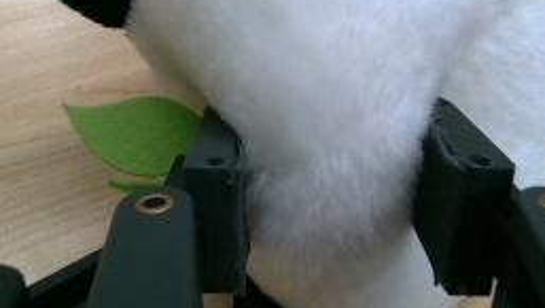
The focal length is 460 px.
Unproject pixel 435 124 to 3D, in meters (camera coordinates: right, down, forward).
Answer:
(0.032, -0.006, 0.088)

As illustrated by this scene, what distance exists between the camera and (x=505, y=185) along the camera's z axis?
0.073 metres

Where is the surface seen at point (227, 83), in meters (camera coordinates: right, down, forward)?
(-0.008, -0.013, 0.085)

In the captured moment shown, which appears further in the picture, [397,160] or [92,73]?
[92,73]

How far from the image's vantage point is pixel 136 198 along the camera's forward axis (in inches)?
2.93

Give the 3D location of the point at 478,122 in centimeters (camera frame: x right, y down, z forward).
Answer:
(4.5, -0.7, 9.9)

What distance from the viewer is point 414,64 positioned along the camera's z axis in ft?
0.299

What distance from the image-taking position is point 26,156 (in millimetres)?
144

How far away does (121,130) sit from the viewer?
14.8 centimetres

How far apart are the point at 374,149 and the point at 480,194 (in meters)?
0.020

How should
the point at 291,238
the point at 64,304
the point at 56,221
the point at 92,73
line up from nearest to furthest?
the point at 64,304, the point at 291,238, the point at 56,221, the point at 92,73

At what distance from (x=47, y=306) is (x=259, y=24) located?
0.197 feet

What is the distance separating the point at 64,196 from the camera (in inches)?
5.55

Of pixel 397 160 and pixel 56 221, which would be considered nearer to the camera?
pixel 397 160

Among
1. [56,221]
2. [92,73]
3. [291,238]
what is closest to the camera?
[291,238]

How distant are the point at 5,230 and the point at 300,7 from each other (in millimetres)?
104

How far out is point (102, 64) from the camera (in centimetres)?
17.1

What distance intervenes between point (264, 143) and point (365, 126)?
0.019m

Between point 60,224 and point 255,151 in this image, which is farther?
point 60,224

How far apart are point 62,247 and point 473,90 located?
11.6cm

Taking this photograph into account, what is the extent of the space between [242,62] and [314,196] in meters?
0.029

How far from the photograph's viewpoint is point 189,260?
61 millimetres

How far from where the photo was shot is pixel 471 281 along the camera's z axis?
0.267 feet
